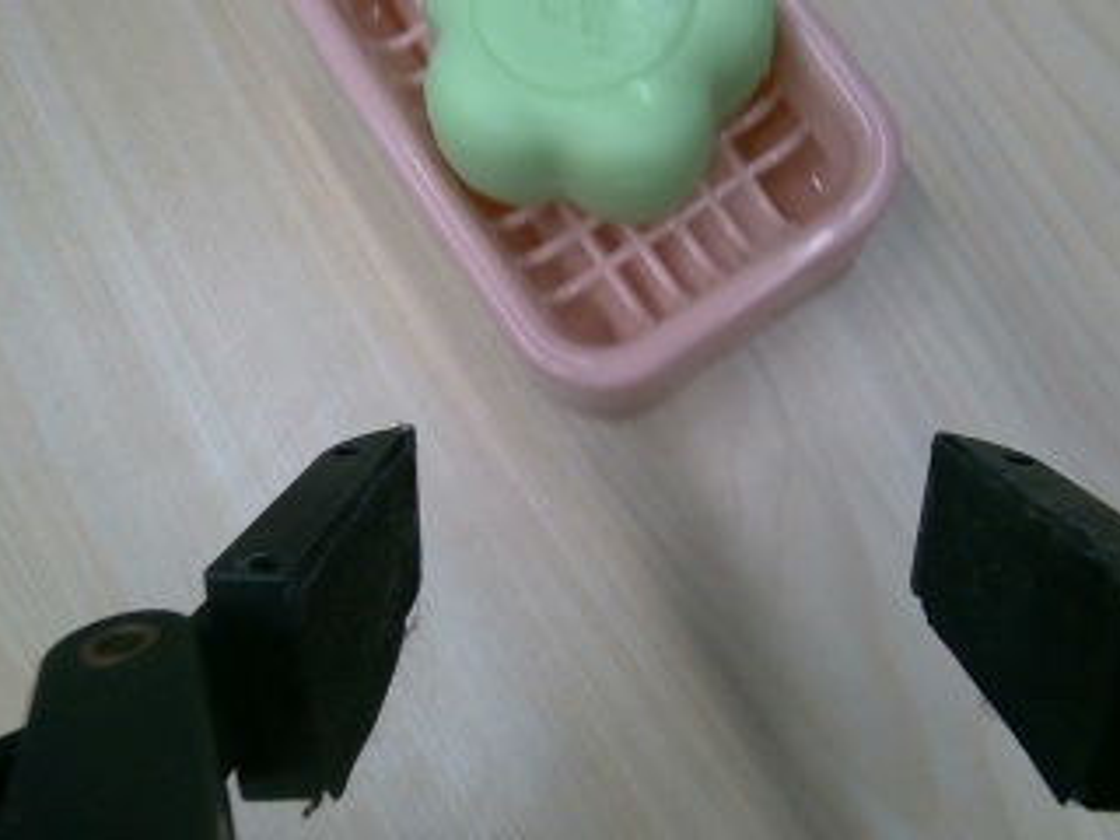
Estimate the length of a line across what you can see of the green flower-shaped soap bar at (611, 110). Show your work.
Actual span ≈ 5.6 cm
Edges: (428, 110), (736, 110)
Span in pixels = 736 - 428 = 308 px
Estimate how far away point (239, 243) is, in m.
0.182
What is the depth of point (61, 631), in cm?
17.6
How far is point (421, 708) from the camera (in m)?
0.170
